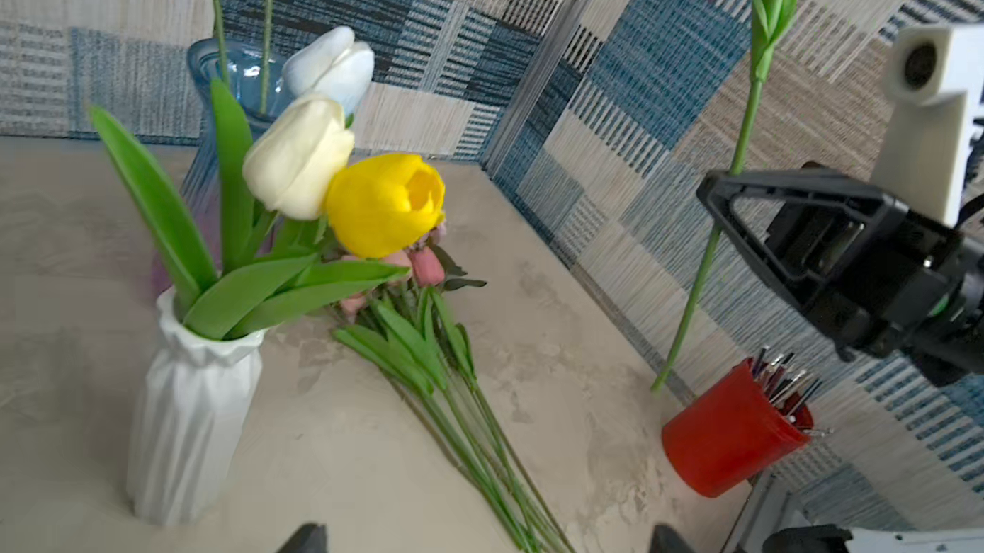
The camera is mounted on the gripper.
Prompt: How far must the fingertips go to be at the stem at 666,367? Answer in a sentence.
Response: Distance is 401 mm.

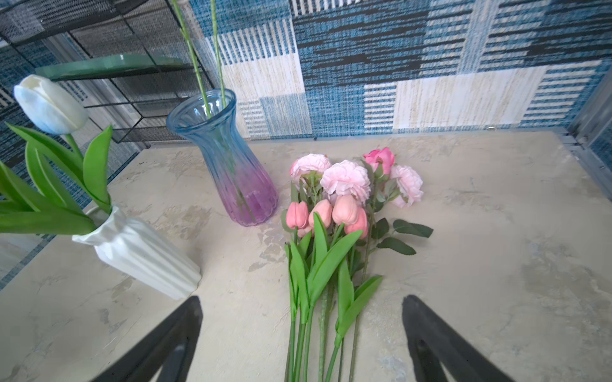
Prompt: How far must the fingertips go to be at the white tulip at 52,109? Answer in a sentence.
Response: Distance is 251 mm.

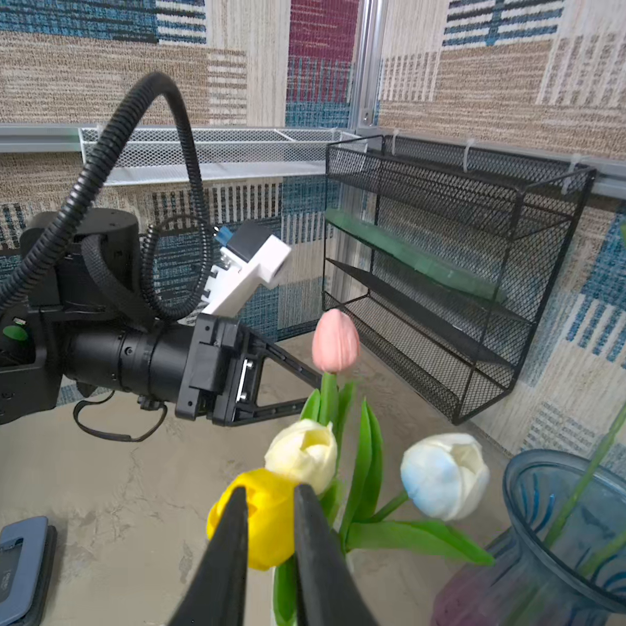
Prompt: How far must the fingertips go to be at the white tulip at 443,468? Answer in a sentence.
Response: Distance is 102 mm.

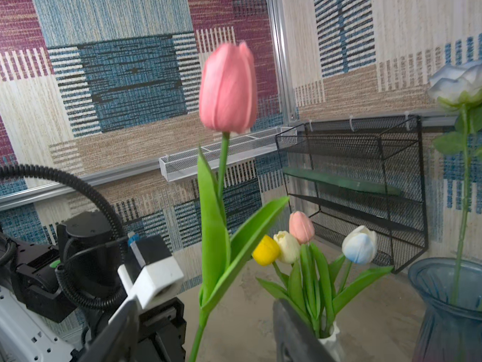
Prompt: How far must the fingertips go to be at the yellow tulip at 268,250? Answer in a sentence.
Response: Distance is 233 mm.

